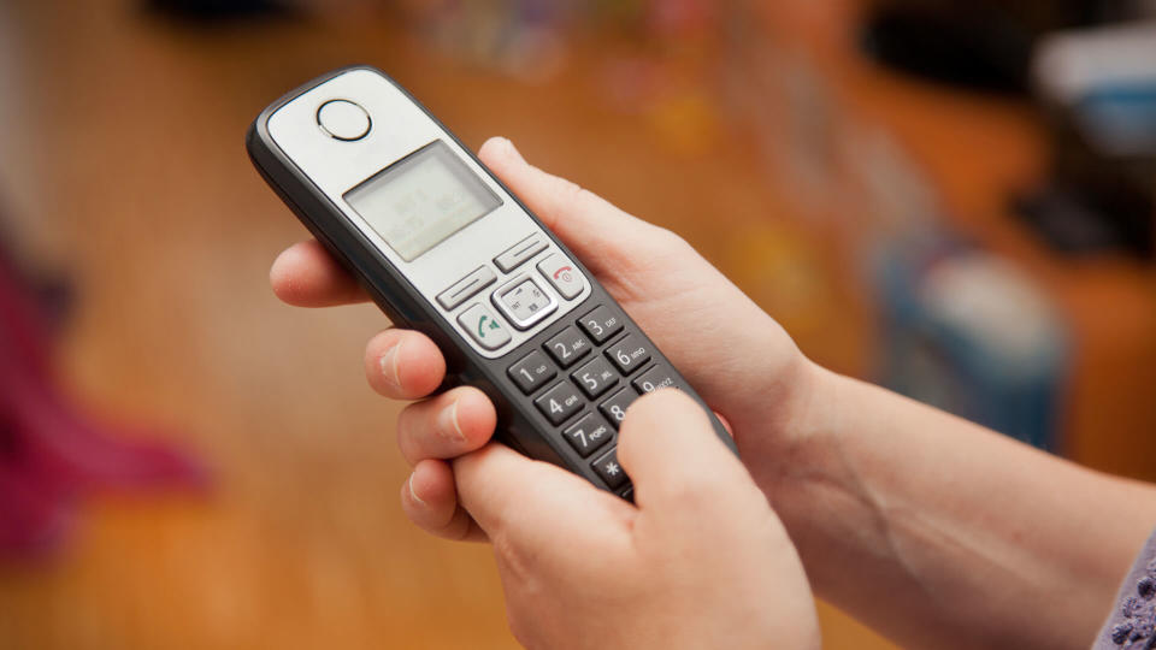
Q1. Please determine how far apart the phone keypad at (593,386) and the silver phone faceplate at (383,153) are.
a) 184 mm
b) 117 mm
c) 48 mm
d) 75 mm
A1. d

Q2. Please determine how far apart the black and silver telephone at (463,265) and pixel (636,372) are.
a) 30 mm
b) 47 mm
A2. b

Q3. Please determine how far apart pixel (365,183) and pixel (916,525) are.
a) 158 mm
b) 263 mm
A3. a

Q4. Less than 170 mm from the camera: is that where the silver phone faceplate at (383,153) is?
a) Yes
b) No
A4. b

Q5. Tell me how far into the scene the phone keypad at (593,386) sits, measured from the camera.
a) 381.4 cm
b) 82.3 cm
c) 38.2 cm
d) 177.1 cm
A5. c

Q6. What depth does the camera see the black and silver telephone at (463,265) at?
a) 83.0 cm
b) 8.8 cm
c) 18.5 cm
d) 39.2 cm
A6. d

